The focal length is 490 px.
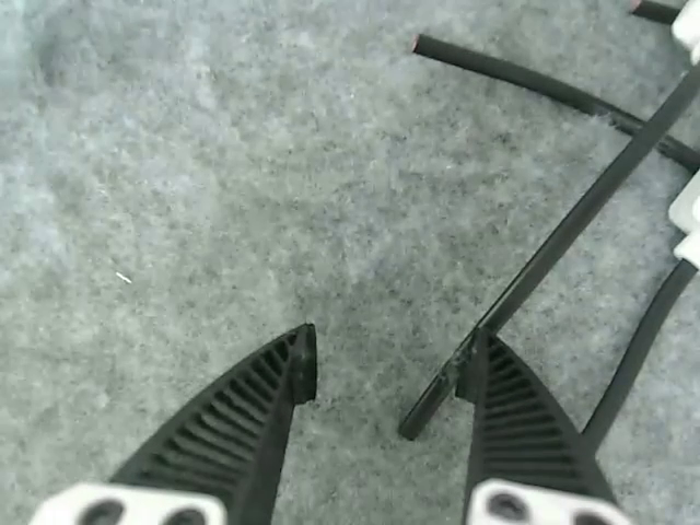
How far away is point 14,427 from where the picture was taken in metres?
0.128

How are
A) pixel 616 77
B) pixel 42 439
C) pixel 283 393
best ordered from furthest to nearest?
pixel 616 77
pixel 42 439
pixel 283 393

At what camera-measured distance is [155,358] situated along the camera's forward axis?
13.3cm

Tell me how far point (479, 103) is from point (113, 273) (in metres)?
0.114

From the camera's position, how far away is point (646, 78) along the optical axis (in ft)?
0.496

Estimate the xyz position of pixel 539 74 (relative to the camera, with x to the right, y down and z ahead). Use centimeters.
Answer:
(5.3, -5.5, 14.6)

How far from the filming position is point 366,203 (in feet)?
0.461

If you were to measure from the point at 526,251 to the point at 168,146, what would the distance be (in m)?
0.106

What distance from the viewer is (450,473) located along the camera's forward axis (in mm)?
135

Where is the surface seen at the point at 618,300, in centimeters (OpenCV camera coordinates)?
(7.5, 1.1, 14.4)

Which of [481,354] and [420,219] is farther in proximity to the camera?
[420,219]

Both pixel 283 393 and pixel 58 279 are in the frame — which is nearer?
pixel 283 393

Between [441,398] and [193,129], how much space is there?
0.333ft

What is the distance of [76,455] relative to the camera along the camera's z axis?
129mm

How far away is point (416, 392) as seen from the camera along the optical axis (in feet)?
0.447

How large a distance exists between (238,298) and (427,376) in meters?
0.056

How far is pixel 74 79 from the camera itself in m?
0.138

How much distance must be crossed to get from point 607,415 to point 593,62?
0.342 ft

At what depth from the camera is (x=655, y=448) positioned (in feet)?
0.461

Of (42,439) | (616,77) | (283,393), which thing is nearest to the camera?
(283,393)

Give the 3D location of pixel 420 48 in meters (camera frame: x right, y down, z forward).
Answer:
(0.017, -0.063, 0.146)

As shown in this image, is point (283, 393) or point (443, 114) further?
point (443, 114)
